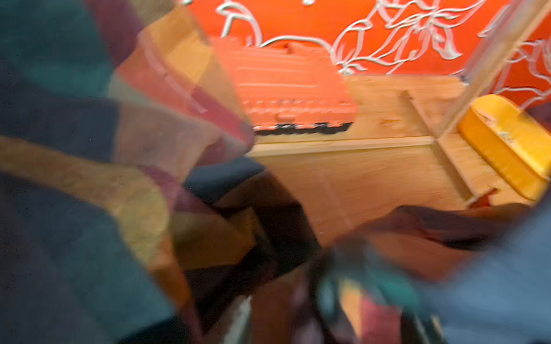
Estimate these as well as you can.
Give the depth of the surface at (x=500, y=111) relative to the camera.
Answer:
The depth is 593 millimeters.
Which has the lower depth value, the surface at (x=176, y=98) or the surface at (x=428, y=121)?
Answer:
That would be the surface at (x=176, y=98).
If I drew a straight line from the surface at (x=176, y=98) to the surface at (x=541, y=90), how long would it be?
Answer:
Just about 878 millimeters.
